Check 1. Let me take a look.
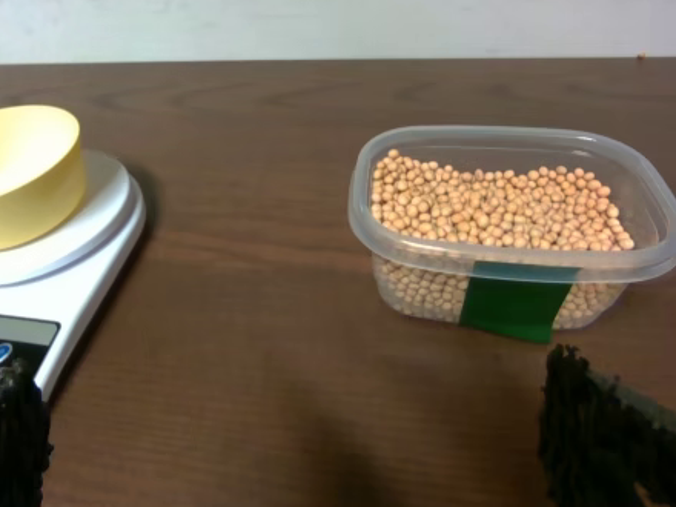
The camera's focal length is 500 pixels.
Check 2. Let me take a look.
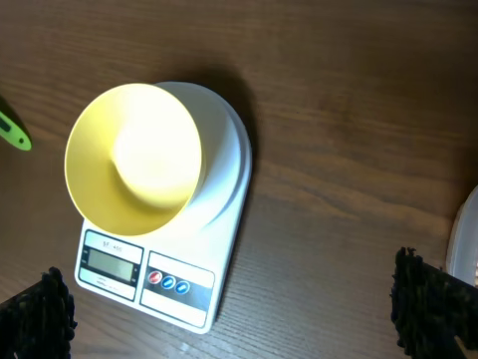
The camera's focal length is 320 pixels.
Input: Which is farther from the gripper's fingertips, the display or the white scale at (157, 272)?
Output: display
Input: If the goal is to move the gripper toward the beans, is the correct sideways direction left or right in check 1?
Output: right
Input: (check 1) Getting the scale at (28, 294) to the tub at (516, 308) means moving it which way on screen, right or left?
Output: right
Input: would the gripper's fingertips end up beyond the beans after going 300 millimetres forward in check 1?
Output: yes
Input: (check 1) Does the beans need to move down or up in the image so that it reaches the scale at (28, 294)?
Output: down
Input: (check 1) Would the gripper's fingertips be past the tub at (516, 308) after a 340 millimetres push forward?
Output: yes
